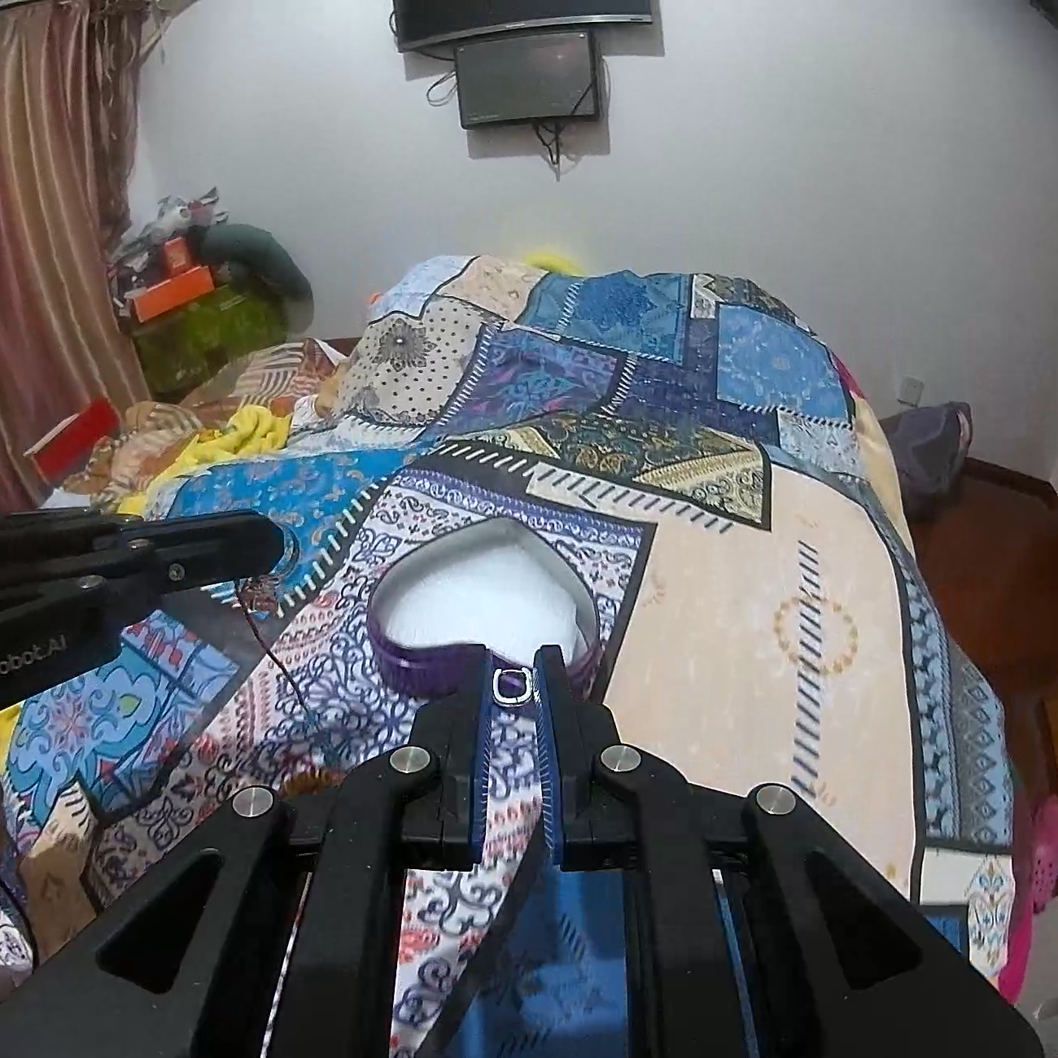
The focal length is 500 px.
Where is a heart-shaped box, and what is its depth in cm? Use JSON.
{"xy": [487, 607], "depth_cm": 22.7}
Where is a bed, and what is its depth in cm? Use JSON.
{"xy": [748, 587], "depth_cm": 25.7}
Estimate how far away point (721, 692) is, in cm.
21.1
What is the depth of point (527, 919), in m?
0.129
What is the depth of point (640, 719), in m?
0.204
